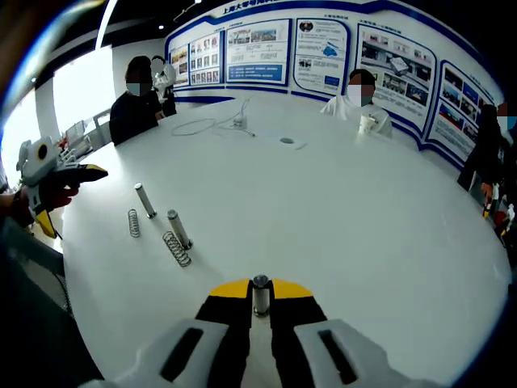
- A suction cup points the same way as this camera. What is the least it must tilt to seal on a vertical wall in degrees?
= 40
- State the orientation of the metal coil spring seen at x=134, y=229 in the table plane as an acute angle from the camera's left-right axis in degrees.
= 52
